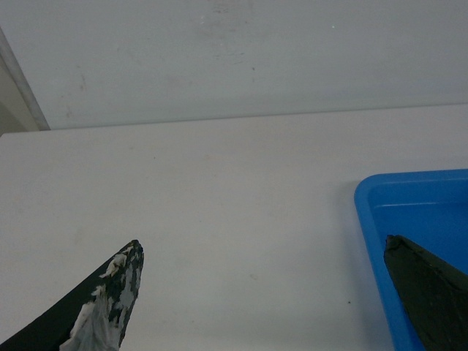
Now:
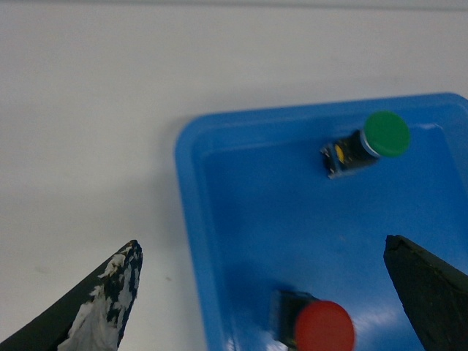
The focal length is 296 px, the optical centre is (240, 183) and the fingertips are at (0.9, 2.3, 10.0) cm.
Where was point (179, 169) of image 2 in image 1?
[359, 214]
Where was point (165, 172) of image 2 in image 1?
[345, 221]
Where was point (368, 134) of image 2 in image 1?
out of view
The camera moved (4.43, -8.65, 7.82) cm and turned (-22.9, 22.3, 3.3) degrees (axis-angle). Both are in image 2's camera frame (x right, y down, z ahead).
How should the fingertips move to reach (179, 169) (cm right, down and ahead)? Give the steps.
Match in image 1: (359, 214)
Lens distortion: small
With the camera's turn undone = (359, 214) rotated by (22.9, -22.3, -3.3) degrees = (237, 90)
Disparity in y = 90 - 169 = -79 px
Pixels from centre = 90 - 183 = -93 px
Depth = (focal length * move down - pixels from centre * move ahead) / disparity = (296 * (-8.65) - (-93) * 7.82) / (-79) = (-2560.4 - (-727.26)) / (-79) = -1833.14 / (-79) = 23.2 cm
Right of the camera = (x - centre x) * depth / focal length = (179 - 240) * 23.2 / 296 = -4.8 cm
Down from the camera = (y - centre y) * depth / focal length = (169 - 183) * 23.2 / 296 = -1.1 cm
From the fingertips = (right, down, depth) - fingertips = (-4.8, -1.1, 23.2) - (0.9, 2.3, 10.0) = (-5.7, -3.4, 13.2) cm
Between the fingers? no
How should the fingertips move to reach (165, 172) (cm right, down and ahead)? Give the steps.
Match in image 1: (345, 221)
Lens distortion: small
With the camera's turn undone = (345, 221) rotated by (22.9, -22.3, -3.3) degrees = (224, 97)
Disparity in y = 97 - 172 = -75 px
Pixels from centre = 97 - 183 = -86 px
Depth = (focal length * move down - pixels from centre * move ahead) / disparity = (296 * (-8.65) - (-86) * 7.82) / (-75) = (-2560.4 - (-672.52)) / (-75) = -1887.88 / (-75) = 25.2 cm
Right of the camera = (x - centre x) * depth / focal length = (165 - 240) * 25.2 / 296 = -6.4 cm
Down from the camera = (y - centre y) * depth / focal length = (172 - 183) * 25.2 / 296 = -0.9 cm
From the fingertips = (right, down, depth) - fingertips = (-6.4, -0.9, 25.2) - (0.9, 2.3, 10.0) = (-7.3, -3.2, 15.2) cm
Between the fingers? no
